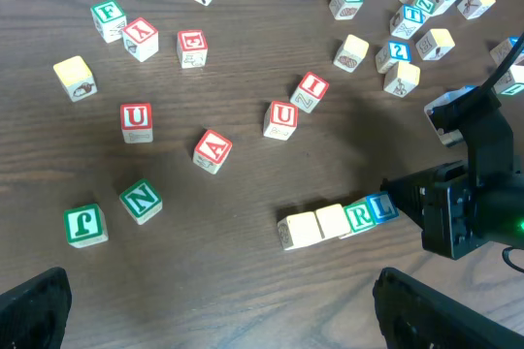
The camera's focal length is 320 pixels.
the green block at [141, 198] distance along gripper axis = 180 millimeters
the yellow-topped block at [72, 69] distance along gripper axis = 268 millimeters
TCP lateral offset to the yellow-topped block at [72, 69] = 152 millimeters left
end effector lateral offset to the green block at [141, 198] = 71 millimeters left
